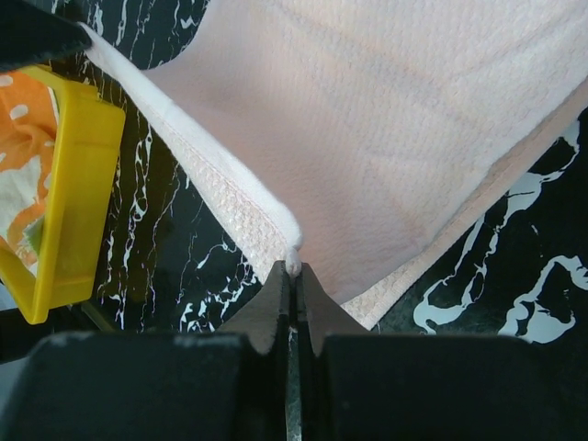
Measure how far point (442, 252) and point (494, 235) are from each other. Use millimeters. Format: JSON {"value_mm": 25}
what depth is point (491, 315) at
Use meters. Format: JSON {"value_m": 0.171}
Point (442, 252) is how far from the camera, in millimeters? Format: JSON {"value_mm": 181}
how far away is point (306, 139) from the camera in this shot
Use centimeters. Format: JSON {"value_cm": 21.9}
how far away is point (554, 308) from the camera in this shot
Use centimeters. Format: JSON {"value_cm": 15.6}
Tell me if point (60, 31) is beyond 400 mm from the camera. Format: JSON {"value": false}
